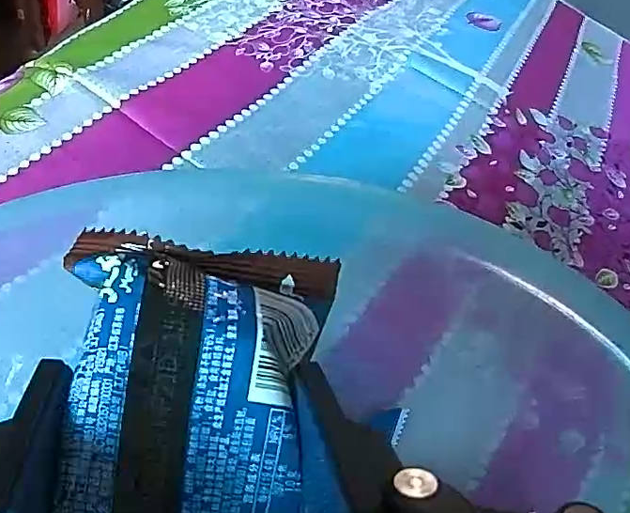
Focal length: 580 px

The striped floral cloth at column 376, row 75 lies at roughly 453 mm from the camera.
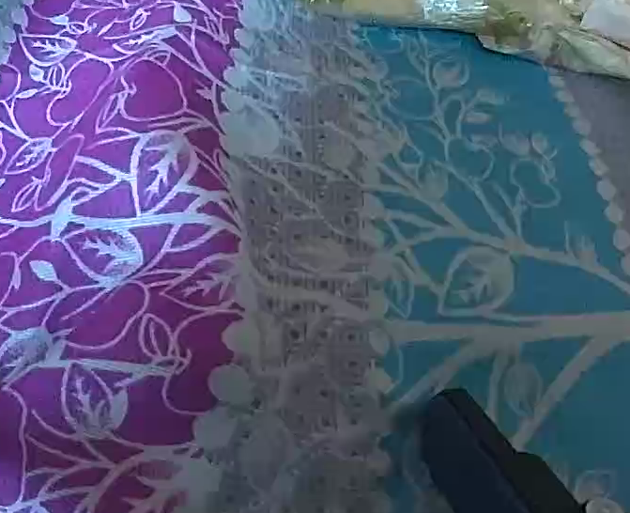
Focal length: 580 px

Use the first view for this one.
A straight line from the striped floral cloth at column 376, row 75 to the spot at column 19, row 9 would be 1114 mm long.
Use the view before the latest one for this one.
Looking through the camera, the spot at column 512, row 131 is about 454 mm away.
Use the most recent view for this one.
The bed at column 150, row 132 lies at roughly 123 mm from the camera.
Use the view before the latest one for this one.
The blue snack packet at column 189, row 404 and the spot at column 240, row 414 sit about 10 mm from each other.
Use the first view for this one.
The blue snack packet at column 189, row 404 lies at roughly 102 mm from the camera.
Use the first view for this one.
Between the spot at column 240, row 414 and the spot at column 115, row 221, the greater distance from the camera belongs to the spot at column 115, row 221.
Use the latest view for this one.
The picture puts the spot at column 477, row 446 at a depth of 92 mm.
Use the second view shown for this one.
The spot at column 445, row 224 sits 144 mm from the camera.
